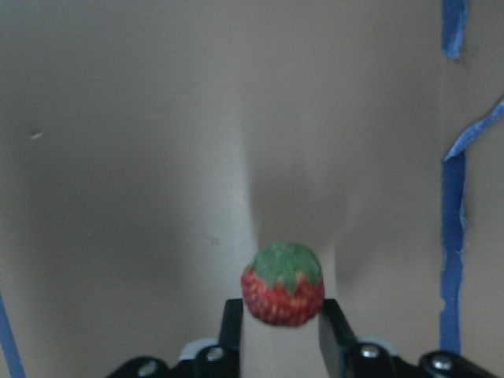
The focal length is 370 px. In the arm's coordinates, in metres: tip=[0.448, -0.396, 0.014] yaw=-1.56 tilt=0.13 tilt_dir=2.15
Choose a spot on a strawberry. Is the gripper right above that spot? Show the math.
Strawberry: pixel (282, 284)
Going straight down, the gripper lands at: (282, 301)
Offset right in the picture ≈ 0.001 m
Offset up in the picture ≈ 0.023 m
Picture right, in the arm's axes = (cos(yaw), sin(yaw)) = (cos(-1.56), sin(-1.56)) = (0.011, -1.000)
Picture up, in the arm's axes = (-sin(yaw), cos(yaw)) = (1.000, 0.011)
Move = offset right * picture right + offset up * picture up = 0.001 * (0.011, -1.000) + 0.023 * (1.000, 0.011) = (0.023, -0.001) m
Goal = tip + move = (0.448, -0.396) + (0.023, -0.001) = (0.471, -0.397) m
Distance to move = sqrt(0.023^2 + (-0.001)^2) = 0.023 m
Lined up (within 0.02 m)? 0.023 >= 0.02, so no
